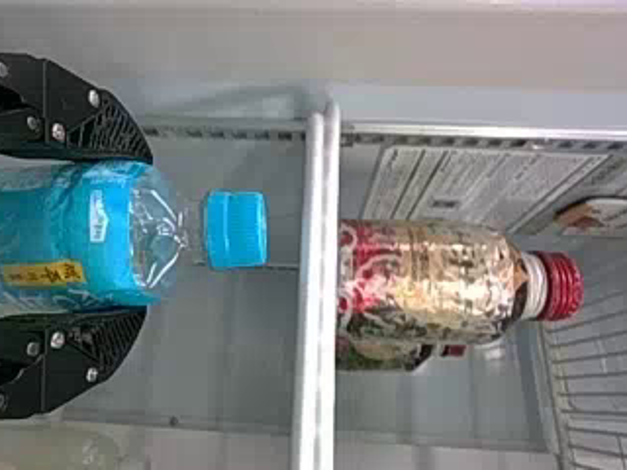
Pixel (98, 75) farther than the cap at (238, 228) by? (in millimeters)
Answer:
~51 mm.
Compared with pixel (616, 185), is pixel (294, 245) closer to the camera?
Answer:
Nope.
Find the distance between pixel (273, 237) and the camera. (in millimeters)
Answer:
~435 mm.
Please report how much more distance separates the camera from pixel (422, 192) than from pixel (232, 206). (in millimeters)
Answer:
~164 mm.
What's the spatial distance between pixel (98, 75) and the cap at (238, 228)? (in millimeters)
Answer:
~129 mm.
Estimate depth: pixel (520, 306). (in millimeters)
Answer:
~218 mm.
How far is pixel (273, 237) from pixel (232, 206)? (in millimeters)
Answer:
~266 mm.
